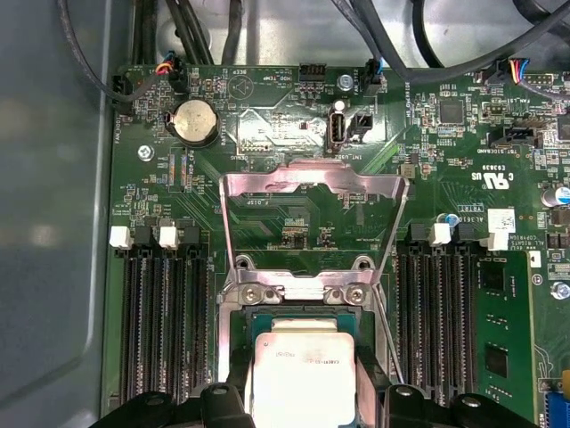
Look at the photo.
farther target (the point at (558,164), the point at (20,176)) ... point at (558,164)
distance the point at (512,382) to the point at (65,57) (cm) ... 21.3
deeper object, the point at (319,75) vs the point at (512,382) ... point at (319,75)
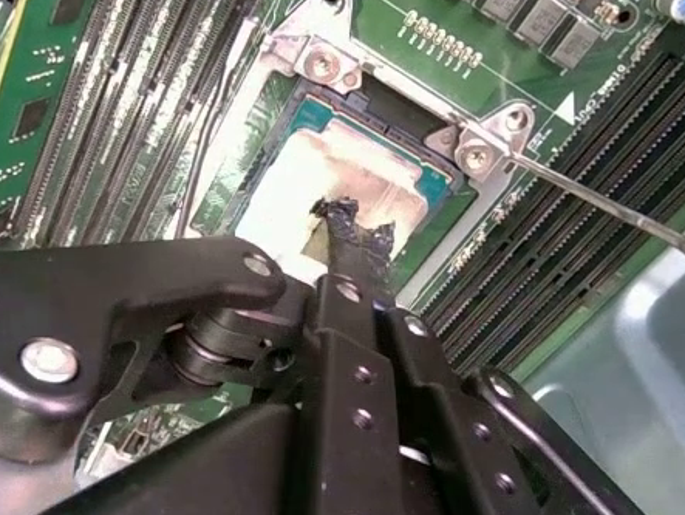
distance the point at (85,57) to the point at (364,27) (cm) ... 6.9
deeper object, the point at (543,147) vs the point at (402,511) ... point at (543,147)
